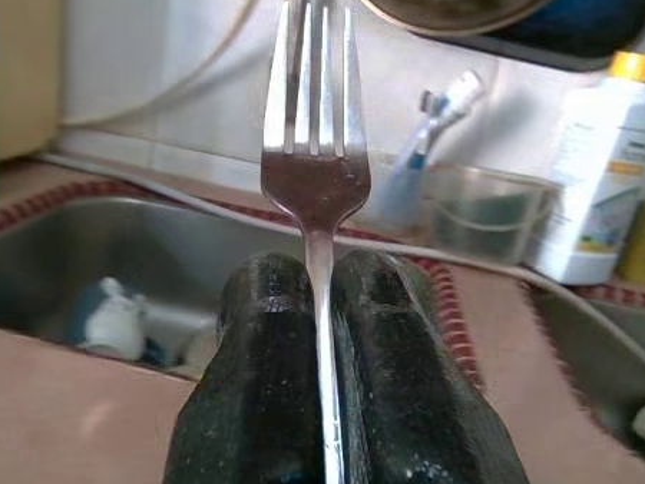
Measure how much further back pixel <379, 62> is relative to pixel <413, 361>. [cm]
55.9 centimeters
Measure how much further back pixel <479, 20> is relative to pixel <119, 440>. [cm]
29.9 centimeters
What's the z-distance of pixel <619, 99> from the camera (cm)?
53.3 centimeters
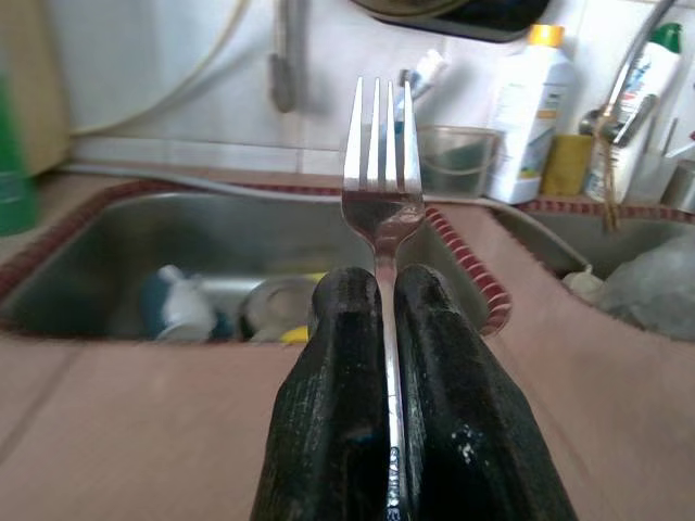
Measure how much further back pixel <443, 107> is relative to pixel <433, 128>. [cm]
8.2 centimeters
What's the z-distance of pixel <78, 205> from the camera (cm)?
45.8 centimeters
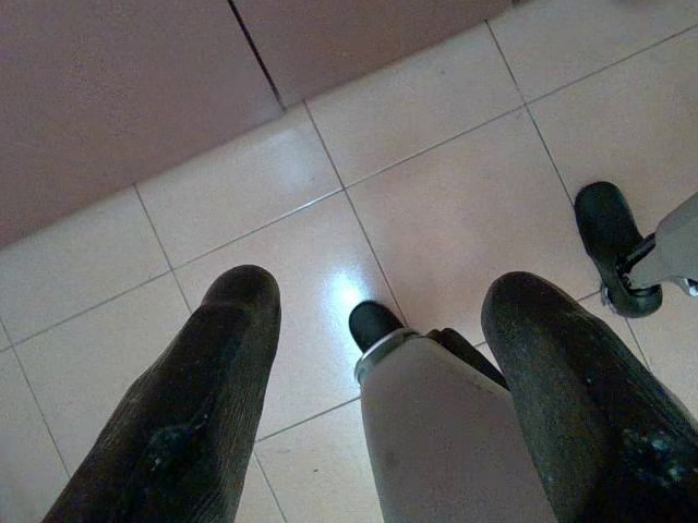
Measure how much further back pixel <148, 17> is relative to pixel <239, 294>. [cm]
26.8 centimeters
What's the z-distance of pixel <596, 60> from the camera (cm)?
61.7 centimeters
